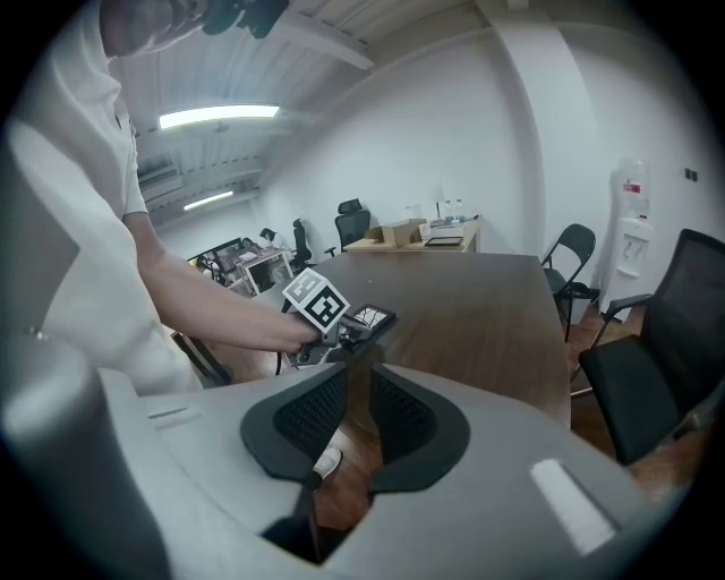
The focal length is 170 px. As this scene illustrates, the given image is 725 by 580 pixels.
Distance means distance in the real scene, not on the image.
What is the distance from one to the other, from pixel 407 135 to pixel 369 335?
1.871 metres

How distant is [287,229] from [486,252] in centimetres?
367.0

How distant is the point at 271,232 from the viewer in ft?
8.480

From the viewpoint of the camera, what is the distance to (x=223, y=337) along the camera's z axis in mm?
191

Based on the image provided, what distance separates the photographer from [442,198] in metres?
1.237

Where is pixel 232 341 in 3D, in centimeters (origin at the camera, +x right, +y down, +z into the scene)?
(-18.3, 7.6, 20.1)

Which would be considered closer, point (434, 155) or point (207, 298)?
point (207, 298)

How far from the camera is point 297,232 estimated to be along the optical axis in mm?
2997

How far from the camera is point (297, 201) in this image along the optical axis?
9.341 ft

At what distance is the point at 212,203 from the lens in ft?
10.542

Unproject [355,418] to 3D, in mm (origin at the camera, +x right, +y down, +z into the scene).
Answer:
(-12, 198, 222)

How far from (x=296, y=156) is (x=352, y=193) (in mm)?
1397

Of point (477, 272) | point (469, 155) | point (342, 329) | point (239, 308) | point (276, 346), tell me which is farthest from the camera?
point (469, 155)

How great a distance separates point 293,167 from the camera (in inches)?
97.93

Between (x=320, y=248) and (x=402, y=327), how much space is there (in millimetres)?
2938

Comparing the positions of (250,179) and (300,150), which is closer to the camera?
(300,150)

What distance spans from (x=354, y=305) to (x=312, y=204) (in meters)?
2.699

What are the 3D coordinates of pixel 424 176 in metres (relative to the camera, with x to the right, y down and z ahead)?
(0.586, -1.074, 1.431)

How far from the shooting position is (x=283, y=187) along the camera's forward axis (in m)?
2.927

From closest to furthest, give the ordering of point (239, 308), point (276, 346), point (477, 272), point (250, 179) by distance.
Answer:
point (239, 308) < point (276, 346) < point (477, 272) < point (250, 179)

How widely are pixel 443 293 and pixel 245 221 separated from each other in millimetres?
5412

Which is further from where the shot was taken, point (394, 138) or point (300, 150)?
point (300, 150)

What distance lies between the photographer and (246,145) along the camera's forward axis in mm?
2179
